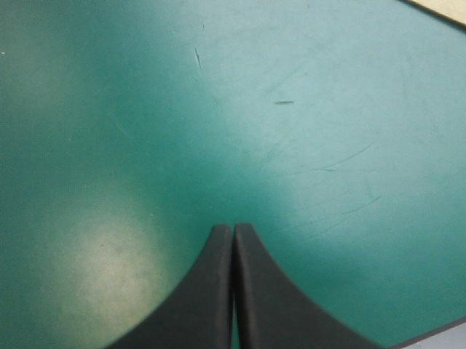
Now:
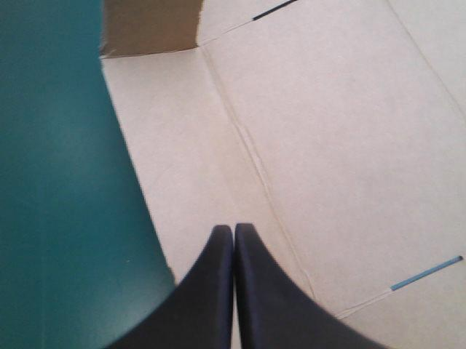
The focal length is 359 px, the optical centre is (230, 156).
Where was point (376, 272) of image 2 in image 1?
[401, 65]
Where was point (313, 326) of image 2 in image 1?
on the gripper
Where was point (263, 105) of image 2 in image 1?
out of view
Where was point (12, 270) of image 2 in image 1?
out of view
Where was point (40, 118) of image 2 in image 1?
out of view
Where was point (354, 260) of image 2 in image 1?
[367, 49]
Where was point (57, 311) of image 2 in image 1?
out of view
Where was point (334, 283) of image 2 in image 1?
[333, 84]
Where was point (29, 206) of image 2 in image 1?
out of view
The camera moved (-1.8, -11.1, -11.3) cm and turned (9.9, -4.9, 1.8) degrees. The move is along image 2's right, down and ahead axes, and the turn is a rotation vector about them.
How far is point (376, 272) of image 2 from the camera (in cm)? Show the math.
In image 1: (401, 65)
Lens distortion: small
With the camera's turn undone = (401, 65) rotated by (-9.9, 4.9, -1.8) degrees = (432, 120)
Disparity in y = 120 - 272 = -152 px
Pixels from centre = 120 - 156 = -36 px
Depth = (focal length * move down - pixels from centre * move ahead) / disparity = (359 * (-11.1) - (-36) * (-11.3)) / (-152) = (-3984.9 - 406.8) / (-152) = -4391.7 / (-152) = 28.9 cm
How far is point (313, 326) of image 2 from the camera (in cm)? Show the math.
In image 1: it moves with the camera, so can't triangulate
Estimated depth ~ 6.4 cm
